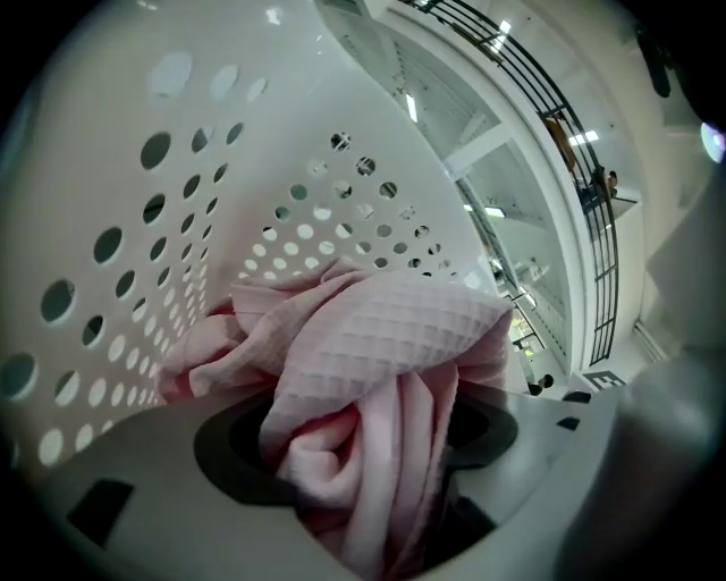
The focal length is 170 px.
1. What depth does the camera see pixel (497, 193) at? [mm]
About 2826 millimeters.
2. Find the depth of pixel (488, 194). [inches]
That's 123.9 inches.
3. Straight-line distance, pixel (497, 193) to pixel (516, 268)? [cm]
Close to 200.1 centimeters.
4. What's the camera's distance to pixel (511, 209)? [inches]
106.9 inches.
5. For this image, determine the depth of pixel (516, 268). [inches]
I'd estimate 82.3 inches.
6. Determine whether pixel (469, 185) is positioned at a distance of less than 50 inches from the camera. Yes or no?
No.
